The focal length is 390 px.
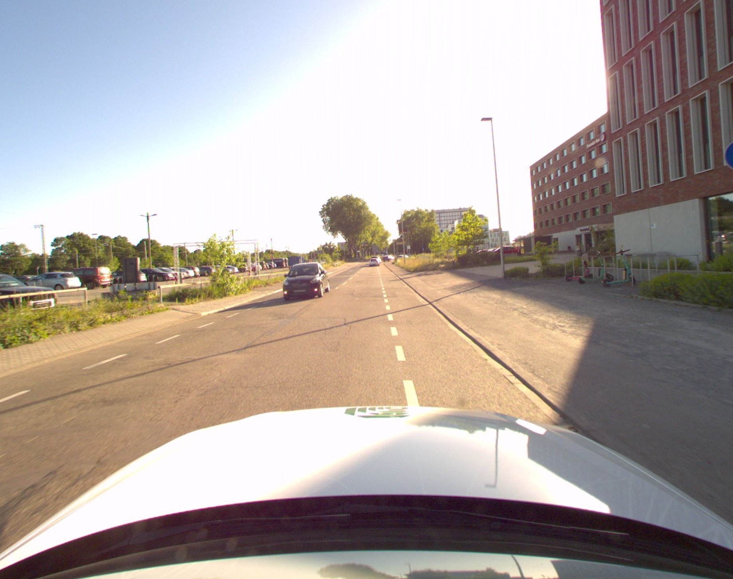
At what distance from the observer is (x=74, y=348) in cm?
815

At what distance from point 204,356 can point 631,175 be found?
2144 centimetres

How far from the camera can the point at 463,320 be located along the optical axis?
364 inches

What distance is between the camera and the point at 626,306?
8.71m

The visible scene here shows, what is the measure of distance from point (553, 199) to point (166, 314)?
79101 millimetres

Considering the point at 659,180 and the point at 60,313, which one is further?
the point at 659,180

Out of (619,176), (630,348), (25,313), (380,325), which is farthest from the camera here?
(619,176)

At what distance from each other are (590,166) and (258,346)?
69.1 meters

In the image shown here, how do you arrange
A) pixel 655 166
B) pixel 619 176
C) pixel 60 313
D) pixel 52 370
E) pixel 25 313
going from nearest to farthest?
pixel 52 370 < pixel 25 313 < pixel 60 313 < pixel 655 166 < pixel 619 176

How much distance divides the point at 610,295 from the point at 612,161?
13.8 m

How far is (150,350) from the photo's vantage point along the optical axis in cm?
730

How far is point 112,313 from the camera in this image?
40.4ft

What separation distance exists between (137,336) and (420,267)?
3055cm

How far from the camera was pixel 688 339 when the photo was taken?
5.79m

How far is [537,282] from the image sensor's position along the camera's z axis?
50.6ft

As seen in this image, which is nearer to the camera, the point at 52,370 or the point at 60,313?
the point at 52,370

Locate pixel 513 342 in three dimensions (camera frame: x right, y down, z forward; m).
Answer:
(2.52, 0.88, 6.70)

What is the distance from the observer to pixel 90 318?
11.5m

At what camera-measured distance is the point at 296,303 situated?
13.8 metres

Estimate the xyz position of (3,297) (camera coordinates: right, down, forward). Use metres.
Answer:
(-10.39, 0.21, 11.29)

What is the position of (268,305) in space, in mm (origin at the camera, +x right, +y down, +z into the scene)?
(-3487, 525, 14005)

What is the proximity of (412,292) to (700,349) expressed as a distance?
11080mm
